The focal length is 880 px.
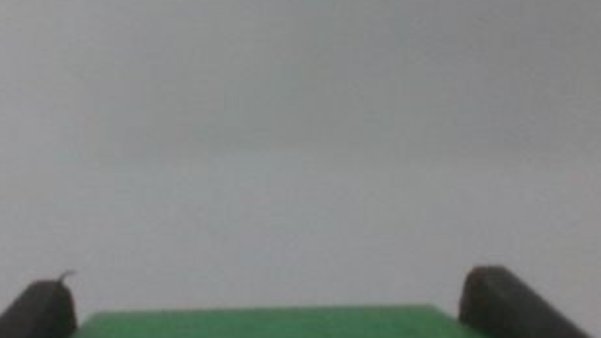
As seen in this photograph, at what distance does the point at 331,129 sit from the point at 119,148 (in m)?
0.06

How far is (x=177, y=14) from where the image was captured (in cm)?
22.9

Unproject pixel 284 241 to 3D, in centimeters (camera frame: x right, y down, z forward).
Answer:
(-0.4, 1.9, 23.0)

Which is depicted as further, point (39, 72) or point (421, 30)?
point (421, 30)

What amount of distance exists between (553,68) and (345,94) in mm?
59

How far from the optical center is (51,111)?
8.70 inches

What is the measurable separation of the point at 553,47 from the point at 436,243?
64 millimetres

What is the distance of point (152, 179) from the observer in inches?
8.84

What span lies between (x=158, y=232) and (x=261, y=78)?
4.9 cm

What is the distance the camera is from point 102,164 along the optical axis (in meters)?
0.22

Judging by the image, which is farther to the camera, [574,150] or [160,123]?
[574,150]

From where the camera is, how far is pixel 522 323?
0.337 feet

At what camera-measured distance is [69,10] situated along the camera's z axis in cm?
22.4

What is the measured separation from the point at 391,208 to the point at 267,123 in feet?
0.13

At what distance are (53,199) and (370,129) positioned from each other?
0.280 feet

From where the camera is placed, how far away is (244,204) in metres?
0.23

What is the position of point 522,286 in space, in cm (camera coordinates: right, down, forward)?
(2.7, 1.4, 11.3)

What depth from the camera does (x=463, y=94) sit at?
244 millimetres

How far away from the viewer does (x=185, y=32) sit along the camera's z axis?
0.23 m

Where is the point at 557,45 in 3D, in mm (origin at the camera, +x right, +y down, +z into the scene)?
(71, -35, 249)
